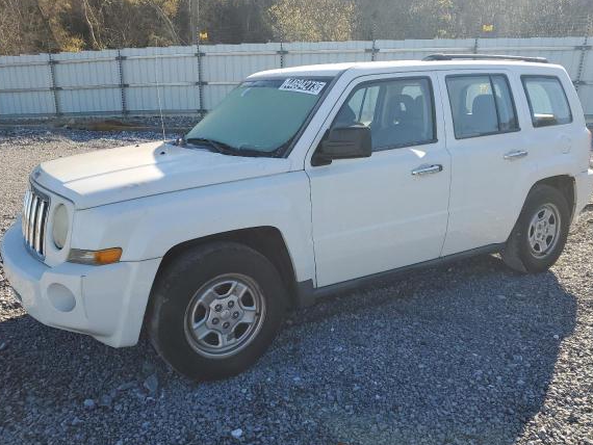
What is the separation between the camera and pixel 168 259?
320 centimetres

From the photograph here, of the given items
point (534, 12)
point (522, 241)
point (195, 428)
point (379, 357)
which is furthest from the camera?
point (534, 12)

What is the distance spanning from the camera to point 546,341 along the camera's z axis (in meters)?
3.83

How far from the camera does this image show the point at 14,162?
1126 centimetres

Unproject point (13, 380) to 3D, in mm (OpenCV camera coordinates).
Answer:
(-1764, 981, 3410)

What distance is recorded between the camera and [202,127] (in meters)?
4.32

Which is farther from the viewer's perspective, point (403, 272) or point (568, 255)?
point (568, 255)

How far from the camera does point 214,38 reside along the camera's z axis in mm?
33644

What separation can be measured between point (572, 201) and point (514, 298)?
129 centimetres

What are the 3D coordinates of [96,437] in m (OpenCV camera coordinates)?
(-1.06, 1.14, 2.91)

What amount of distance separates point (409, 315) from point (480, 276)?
1172 mm

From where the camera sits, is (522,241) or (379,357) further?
(522,241)

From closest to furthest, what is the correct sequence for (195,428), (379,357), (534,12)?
(195,428), (379,357), (534,12)

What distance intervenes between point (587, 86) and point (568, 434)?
14.5 metres

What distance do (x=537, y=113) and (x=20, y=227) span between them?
4.25 metres

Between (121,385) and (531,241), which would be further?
(531,241)

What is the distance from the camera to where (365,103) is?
12.7ft

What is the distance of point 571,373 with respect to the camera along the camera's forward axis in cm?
343

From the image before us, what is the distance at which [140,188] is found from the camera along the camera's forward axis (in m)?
3.03

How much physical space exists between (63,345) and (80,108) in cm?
1563

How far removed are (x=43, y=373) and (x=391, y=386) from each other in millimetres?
2202

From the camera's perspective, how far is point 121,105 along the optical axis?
1756cm

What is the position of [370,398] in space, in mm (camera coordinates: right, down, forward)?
(439, 1039, 3197)
